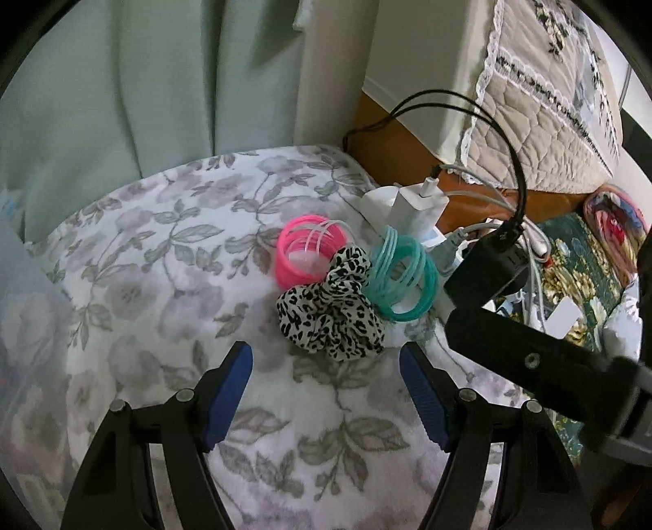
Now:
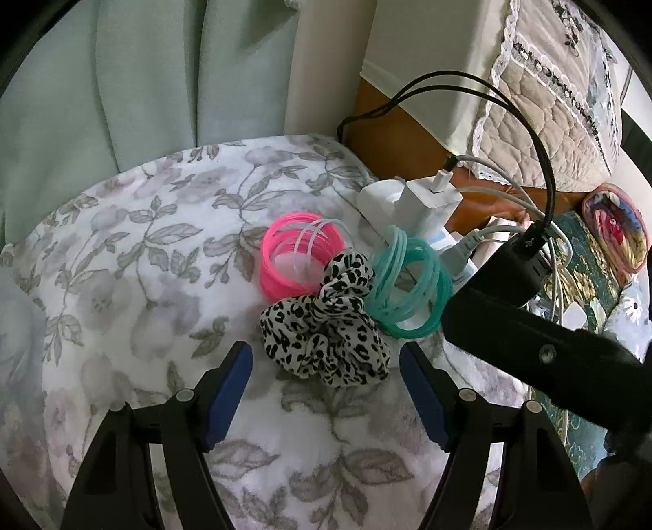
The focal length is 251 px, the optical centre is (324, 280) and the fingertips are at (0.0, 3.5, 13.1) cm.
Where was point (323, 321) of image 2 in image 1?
[329, 302]
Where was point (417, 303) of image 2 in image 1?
[407, 288]
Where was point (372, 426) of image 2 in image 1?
[371, 396]
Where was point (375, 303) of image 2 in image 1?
[371, 289]
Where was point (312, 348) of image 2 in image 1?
[320, 326]
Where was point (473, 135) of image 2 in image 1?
[461, 145]
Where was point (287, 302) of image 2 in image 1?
[299, 288]
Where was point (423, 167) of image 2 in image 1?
[418, 174]
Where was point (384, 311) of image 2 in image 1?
[379, 294]
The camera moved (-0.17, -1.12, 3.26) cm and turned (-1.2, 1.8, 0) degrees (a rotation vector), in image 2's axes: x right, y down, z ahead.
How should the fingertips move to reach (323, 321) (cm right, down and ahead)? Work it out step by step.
Same point in image 1: (329, 302)
Lens distortion: small
Without the rotation = (329, 302) rotated by (1.2, -1.8, 0) degrees = (321, 297)
Disparity in y = 297 − 321 = -24 px
Pixels from centre = 297 − 280 = 17 px
Depth = (focal length × move down − pixels from centre × move ahead) ÷ disparity = (251 × (-1.12) − 17 × 3.26) ÷ (-24) = (-281.12 − 55.42) ÷ (-24) = -336.54 ÷ (-24) = 14.0 cm
Right of the camera = (x − centre x) × depth ÷ focal length = (323 − 324) × 14.0 ÷ 251 = -0.1 cm
Down from the camera = (y − centre y) × depth ÷ focal length = (321 − 280) × 14.0 ÷ 251 = 2.3 cm
Offset = (right, down, depth) − fingertips = (-0.1, 2.3, 14.0) − (0.0, 3.5, 13.1) = (-0.1, -1.2, 0.9) cm
Would the fingertips close on that exact spot? maybe
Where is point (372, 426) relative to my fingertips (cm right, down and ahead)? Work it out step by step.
Same point in image 1: (371, 396)
Lens distortion: too large to triangulate
Depth by eye ≈ 14.1 cm
Right of the camera ≈ 3.1 cm
Down from the camera ≈ 9.5 cm
Offset = (right, down, depth) − fingertips = (3.1, 9.5, 14.1) − (0.0, 3.5, 13.1) = (3.1, 6.0, 1.0) cm
Would the fingertips close on that exact spot? no
